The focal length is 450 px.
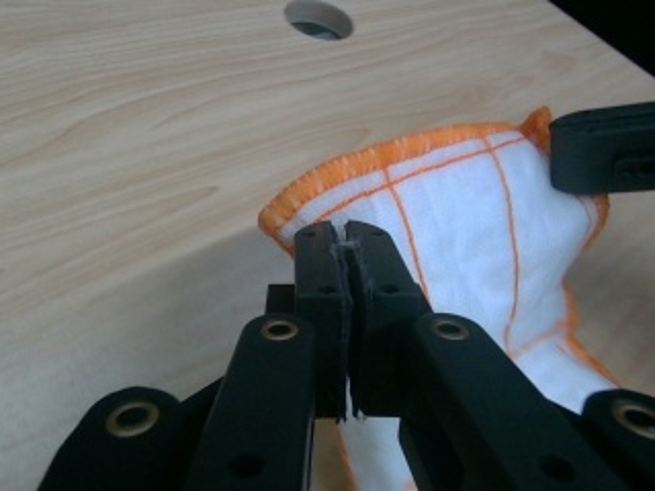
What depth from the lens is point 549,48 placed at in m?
0.372

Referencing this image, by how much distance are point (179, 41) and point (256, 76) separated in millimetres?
52

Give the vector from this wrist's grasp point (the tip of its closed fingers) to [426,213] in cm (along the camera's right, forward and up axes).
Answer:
(2.4, 0.6, 1.6)

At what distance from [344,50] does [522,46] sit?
0.161 meters

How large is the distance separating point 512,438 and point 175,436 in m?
0.041

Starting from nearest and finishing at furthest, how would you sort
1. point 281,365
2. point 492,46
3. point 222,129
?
point 281,365
point 222,129
point 492,46

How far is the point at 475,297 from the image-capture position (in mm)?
143

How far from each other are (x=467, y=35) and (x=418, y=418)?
348 mm

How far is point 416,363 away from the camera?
0.070 meters

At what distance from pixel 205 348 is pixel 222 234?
0.052m

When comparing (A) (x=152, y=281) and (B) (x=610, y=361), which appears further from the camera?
(B) (x=610, y=361)

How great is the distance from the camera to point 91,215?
179 millimetres

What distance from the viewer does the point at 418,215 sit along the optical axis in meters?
0.117

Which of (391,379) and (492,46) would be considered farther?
(492,46)

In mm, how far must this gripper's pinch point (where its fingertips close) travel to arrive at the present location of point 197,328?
77

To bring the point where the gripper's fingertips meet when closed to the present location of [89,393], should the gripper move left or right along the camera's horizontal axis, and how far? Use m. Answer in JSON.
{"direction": "left", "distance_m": 0.082}

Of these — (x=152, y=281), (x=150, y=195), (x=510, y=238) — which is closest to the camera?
(x=510, y=238)

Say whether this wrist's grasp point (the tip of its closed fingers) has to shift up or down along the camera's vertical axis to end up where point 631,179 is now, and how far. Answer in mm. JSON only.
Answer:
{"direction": "up", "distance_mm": 29}

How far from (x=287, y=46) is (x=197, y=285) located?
18.1cm

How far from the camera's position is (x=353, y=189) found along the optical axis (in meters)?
0.107

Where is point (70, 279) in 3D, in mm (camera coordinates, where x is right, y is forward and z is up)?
(-98, 162, -13)

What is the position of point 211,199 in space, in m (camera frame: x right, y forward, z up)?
(-0.053, 0.200, 0.021)

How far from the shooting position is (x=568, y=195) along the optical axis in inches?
6.43

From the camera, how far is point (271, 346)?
67mm

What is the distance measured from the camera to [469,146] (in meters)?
0.135

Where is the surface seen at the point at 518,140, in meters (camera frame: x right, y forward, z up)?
(0.062, 0.150, 0.035)
